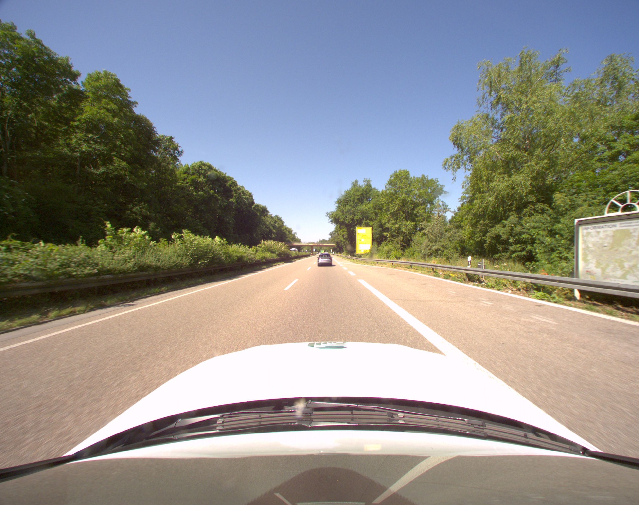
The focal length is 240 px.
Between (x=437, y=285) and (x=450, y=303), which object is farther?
(x=437, y=285)

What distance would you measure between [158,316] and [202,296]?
2680 mm

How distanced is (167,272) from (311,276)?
7.99 meters

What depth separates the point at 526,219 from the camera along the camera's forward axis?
11.2 m

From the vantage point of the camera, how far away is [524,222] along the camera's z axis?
12.9 metres

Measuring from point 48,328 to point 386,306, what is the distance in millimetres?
7734

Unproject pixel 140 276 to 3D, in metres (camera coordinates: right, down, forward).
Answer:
(-6.89, 0.94, 8.96)

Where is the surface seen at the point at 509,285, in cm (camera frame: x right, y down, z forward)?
(776, 143, 998)

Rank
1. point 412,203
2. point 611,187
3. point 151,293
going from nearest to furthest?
point 151,293
point 611,187
point 412,203

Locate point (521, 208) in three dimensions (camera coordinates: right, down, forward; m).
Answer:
(10.55, -2.25, 12.78)

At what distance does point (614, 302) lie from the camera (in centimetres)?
640

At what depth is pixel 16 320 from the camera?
5093 millimetres

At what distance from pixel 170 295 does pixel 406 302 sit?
27.4 feet

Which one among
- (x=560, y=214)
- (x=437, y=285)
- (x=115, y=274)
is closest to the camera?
(x=115, y=274)

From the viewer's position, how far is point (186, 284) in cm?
1108

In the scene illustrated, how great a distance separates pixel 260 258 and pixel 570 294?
22.7m

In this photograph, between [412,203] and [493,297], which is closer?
[493,297]

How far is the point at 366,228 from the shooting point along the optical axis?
47201 mm

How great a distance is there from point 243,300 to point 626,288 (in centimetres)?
1011

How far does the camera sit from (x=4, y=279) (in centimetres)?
520

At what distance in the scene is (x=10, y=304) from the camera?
5568 millimetres

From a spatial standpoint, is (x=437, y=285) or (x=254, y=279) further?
(x=254, y=279)

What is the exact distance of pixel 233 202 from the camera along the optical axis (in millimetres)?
56465
